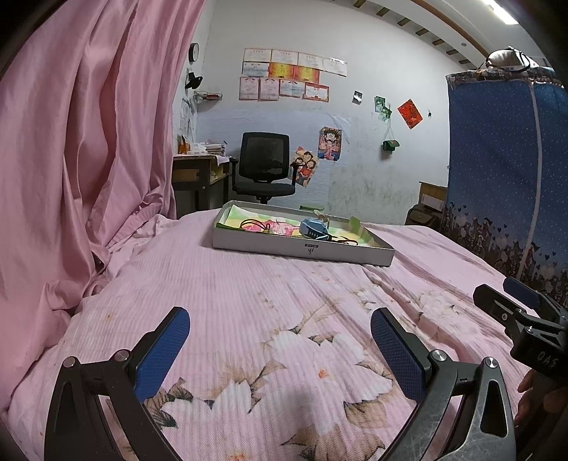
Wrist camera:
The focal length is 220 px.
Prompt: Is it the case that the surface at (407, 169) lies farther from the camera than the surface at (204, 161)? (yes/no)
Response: yes

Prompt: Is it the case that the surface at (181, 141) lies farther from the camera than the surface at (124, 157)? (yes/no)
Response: yes

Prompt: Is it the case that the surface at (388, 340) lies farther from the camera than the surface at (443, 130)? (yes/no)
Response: no

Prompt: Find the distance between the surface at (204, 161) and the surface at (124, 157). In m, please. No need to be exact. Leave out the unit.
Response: 0.4

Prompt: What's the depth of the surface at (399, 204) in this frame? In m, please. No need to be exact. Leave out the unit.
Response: 2.4

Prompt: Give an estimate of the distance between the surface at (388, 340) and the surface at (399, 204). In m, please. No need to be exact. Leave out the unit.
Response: 2.8

